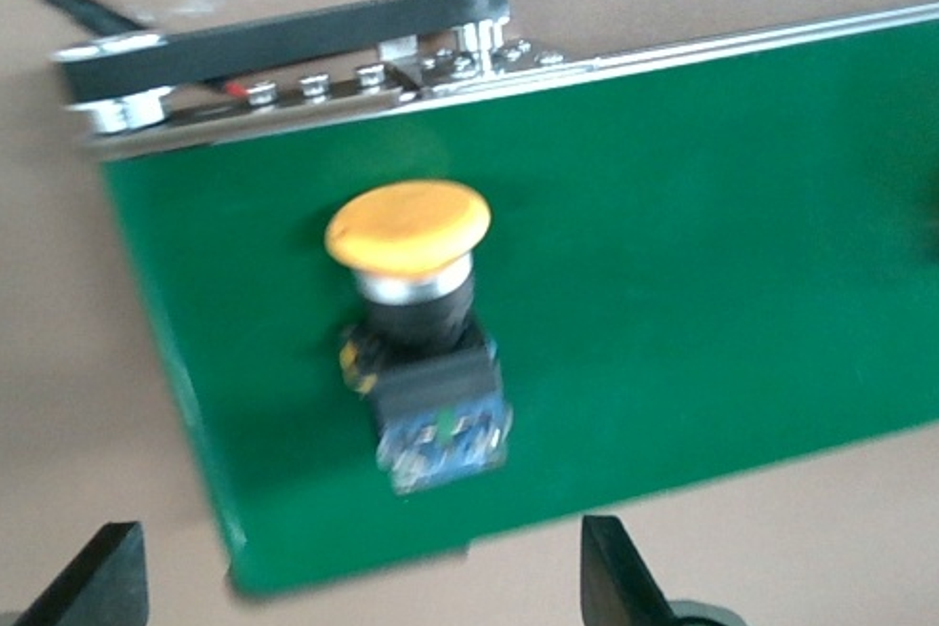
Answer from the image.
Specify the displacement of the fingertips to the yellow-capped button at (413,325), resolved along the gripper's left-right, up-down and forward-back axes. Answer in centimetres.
right 1.0 cm; up 4.1 cm; forward 3.4 cm
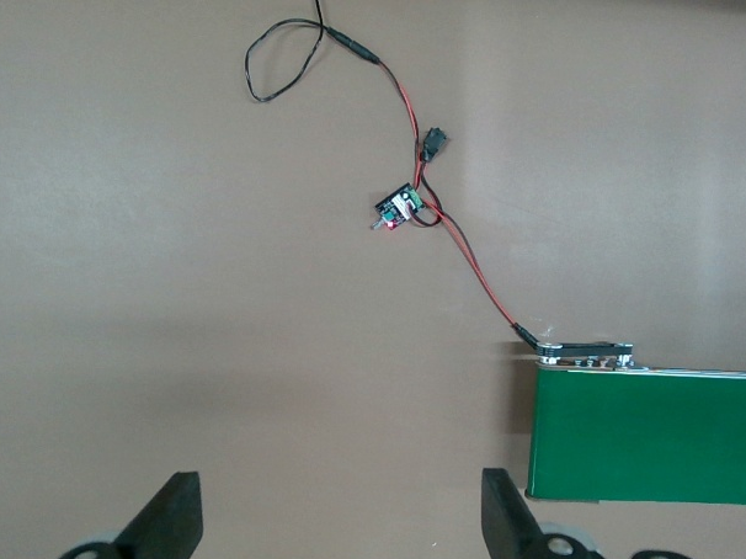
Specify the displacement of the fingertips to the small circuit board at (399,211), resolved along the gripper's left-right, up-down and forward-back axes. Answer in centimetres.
right 3.9 cm; up 13.2 cm; forward 41.2 cm
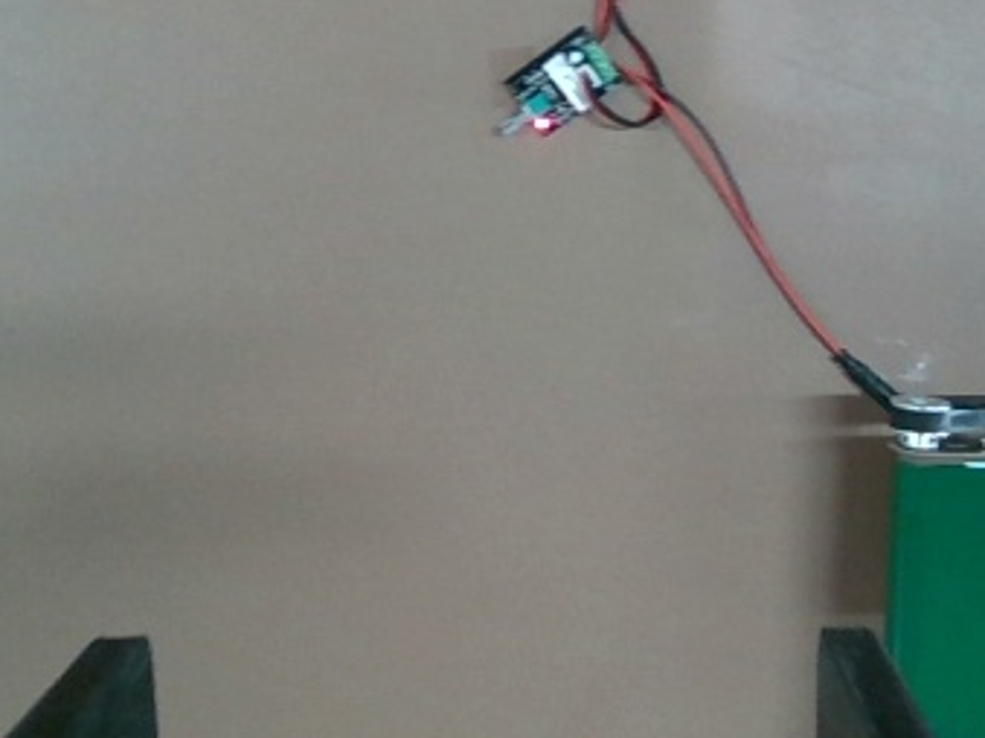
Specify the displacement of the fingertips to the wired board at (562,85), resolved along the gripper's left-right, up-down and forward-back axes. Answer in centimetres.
right 0.8 cm; up 10.1 cm; forward 41.0 cm
